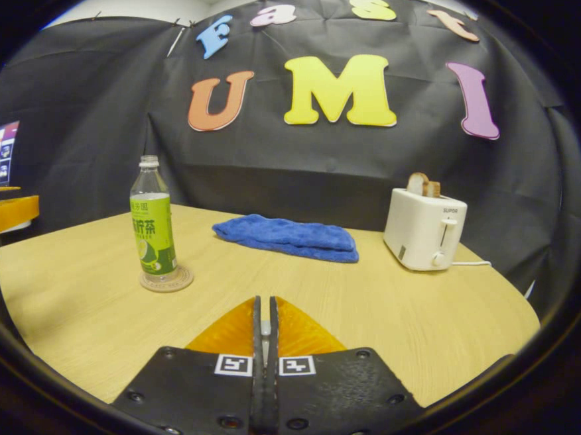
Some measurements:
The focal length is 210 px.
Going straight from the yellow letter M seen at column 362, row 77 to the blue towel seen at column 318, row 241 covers 23.3 in.
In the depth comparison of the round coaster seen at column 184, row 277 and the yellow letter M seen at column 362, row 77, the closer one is the round coaster.
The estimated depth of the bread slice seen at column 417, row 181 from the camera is 16.3 in.
